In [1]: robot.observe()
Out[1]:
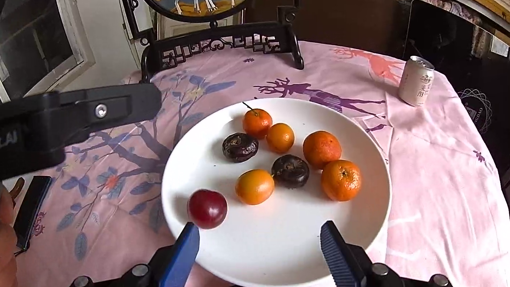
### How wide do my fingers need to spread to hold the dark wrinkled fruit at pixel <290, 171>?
1.6 inches

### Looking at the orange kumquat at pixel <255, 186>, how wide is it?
1.6 inches

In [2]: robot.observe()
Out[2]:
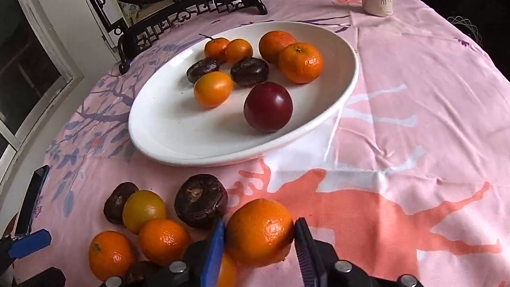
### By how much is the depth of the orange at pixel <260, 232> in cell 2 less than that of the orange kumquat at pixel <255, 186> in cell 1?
4.4 inches

